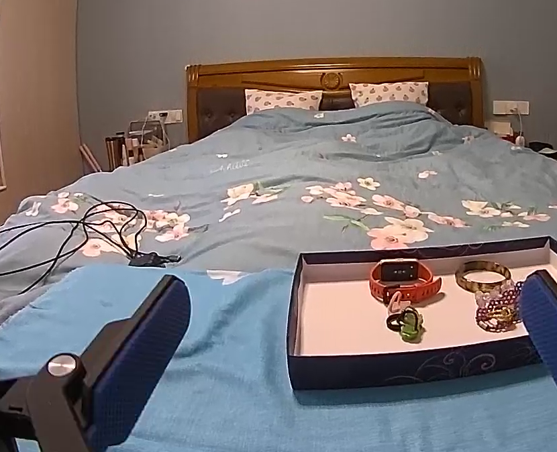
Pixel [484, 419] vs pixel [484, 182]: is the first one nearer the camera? Yes
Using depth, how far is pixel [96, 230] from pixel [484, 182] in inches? 41.7in
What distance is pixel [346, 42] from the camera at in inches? 88.6in
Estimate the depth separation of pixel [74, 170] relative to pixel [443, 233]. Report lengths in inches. 79.5in
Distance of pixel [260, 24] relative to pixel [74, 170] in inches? 65.4in
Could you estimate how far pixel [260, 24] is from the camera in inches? 90.7in
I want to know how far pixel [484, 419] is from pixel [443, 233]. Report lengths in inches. 20.2in
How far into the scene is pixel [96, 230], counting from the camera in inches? 35.2in
